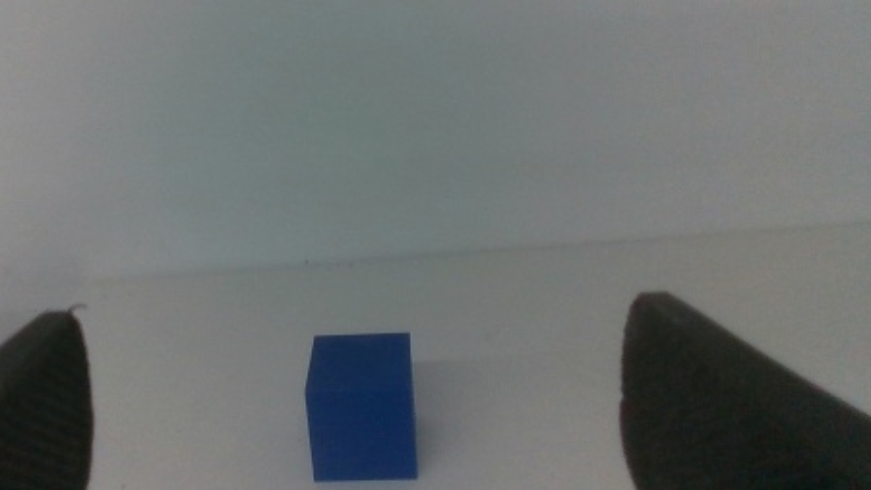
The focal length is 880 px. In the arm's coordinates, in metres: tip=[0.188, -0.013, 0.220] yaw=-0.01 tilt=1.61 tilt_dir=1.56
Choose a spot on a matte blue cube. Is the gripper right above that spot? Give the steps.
Matte blue cube: pixel (360, 407)
Where the gripper would land: below the image
Gap right in the image ≈ 0.004 m
Gap up in the image ≈ 0.248 m
Image right, in the arm's axes = (cos(yaw), sin(yaw)) = (cos(-0.01), sin(-0.01)) = (1.000, -0.010)
Image up, in the arm's axes = (-sin(yaw), cos(yaw)) = (0.010, 1.000)
Move = gap right · image right + gap up · image up = 0.004 · (1.000, -0.010) + 0.248 · (0.010, 1.000) = (0.006, 0.248) m
Goal = tip + move = (0.188, -0.013) + (0.006, 0.248) = (0.194, 0.235) m
Distance to move = √(0.006² + 0.248²) = 0.248 m
Lined up (within 0.02 m)? 0.248 ≥ 0.02, so no
